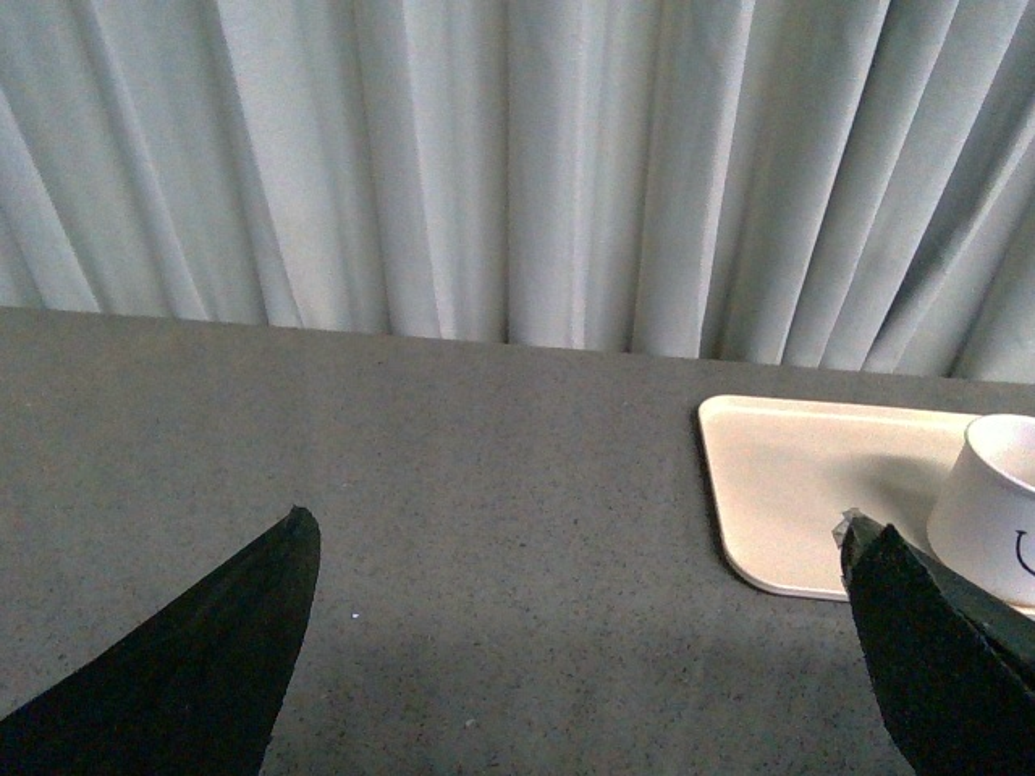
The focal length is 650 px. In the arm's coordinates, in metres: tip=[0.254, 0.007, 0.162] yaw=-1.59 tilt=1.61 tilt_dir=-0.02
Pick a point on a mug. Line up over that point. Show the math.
Mug: at (982, 518)
Spot straight below the gripper: below the picture
Error right in the picture ≈ 0.264 m
Error up in the picture ≈ 0.210 m
Picture right, in the arm's axes = (cos(yaw), sin(yaw)) = (cos(-1.59), sin(-1.59)) = (-0.019, -1.000)
Picture up, in the arm's axes = (-sin(yaw), cos(yaw)) = (1.000, -0.019)
Move = error right × picture right + error up × picture up = 0.264 × (-0.019, -1.000) + 0.210 × (1.000, -0.019) = (0.205, -0.268) m
Goal = tip + move = (0.254, 0.007) + (0.205, -0.268) = (0.459, -0.261) m
Length of the move = √(0.205² + (-0.268)²) = 0.337 m
Lined up to begin with (within 0.02 m)? 0.337 ≥ 0.02, so no
